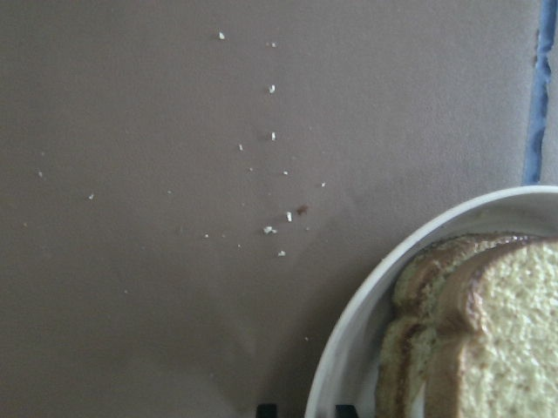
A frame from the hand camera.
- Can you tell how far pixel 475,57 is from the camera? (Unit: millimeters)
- Close to 186 millimeters.
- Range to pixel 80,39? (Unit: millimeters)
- 150 millimeters or so.
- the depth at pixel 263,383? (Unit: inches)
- Pixel 263,383 sits about 6.5 inches away.
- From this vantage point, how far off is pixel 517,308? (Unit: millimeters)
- It's 129 millimeters away.
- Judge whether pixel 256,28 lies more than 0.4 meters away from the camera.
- no
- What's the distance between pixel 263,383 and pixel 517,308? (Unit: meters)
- They're about 0.098 meters apart.
